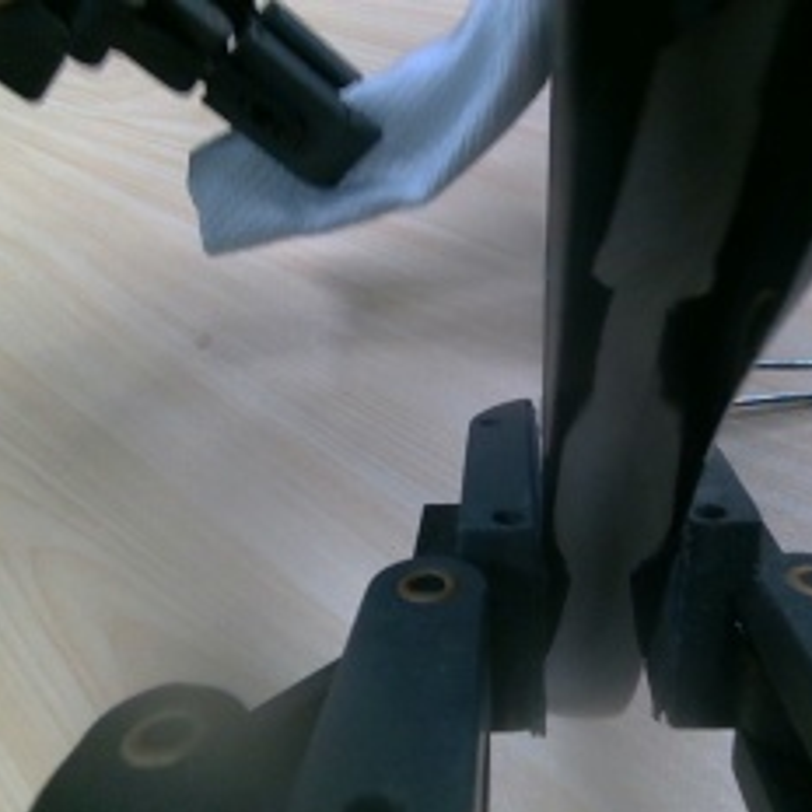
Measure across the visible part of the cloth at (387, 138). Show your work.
True size ≈ 3.4 cm
Edge pixels: (357, 83), (421, 200)
Apparent size = √((421 − 357)² + (200 − 83)²) = 133 px
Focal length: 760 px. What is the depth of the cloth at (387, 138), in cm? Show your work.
Depth = focal length × true size ÷ apparent size = 760 × 3.4 ÷ 133 = 19.4 cm
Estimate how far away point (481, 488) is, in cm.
8.3
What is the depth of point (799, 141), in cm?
4.2
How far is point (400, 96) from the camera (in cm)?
19.8
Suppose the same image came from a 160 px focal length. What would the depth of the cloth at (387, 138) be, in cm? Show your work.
Depth = focal length × true size ÷ apparent size = 160 × 3.4 ÷ 133 = 4.1 cm
